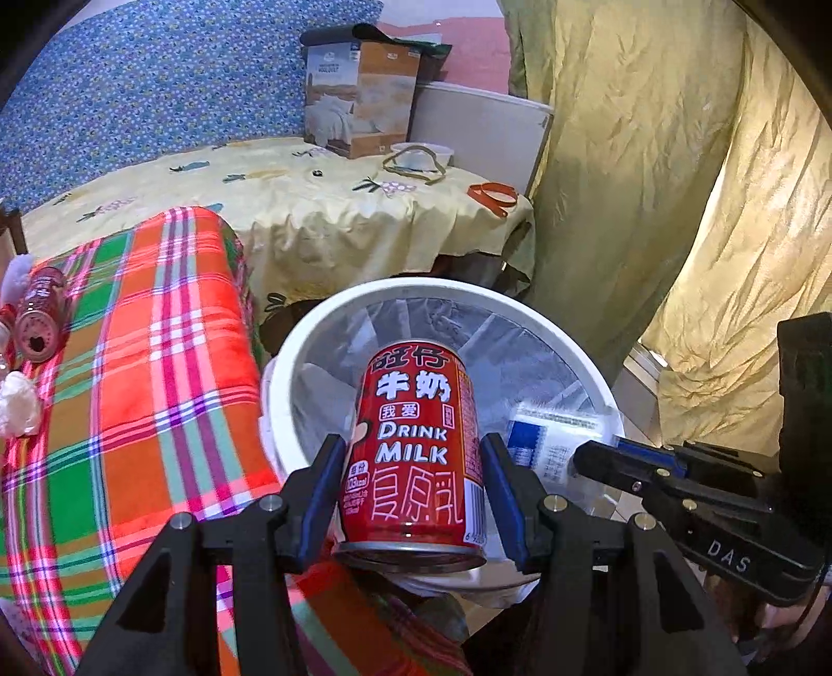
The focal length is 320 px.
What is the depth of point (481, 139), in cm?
94.2
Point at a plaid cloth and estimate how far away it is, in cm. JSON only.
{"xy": [148, 393], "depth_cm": 14.2}
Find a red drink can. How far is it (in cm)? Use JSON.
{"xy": [411, 505], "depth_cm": 8.1}
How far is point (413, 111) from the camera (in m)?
1.089
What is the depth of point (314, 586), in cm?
10.4
